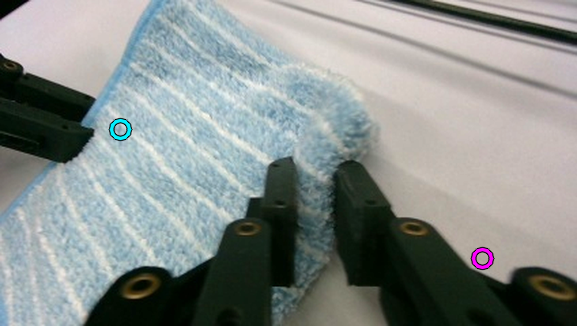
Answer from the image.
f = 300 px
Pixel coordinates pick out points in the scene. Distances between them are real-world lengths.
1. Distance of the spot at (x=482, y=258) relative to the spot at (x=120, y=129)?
0.175m.
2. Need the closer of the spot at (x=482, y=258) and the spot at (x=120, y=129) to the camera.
The spot at (x=482, y=258).
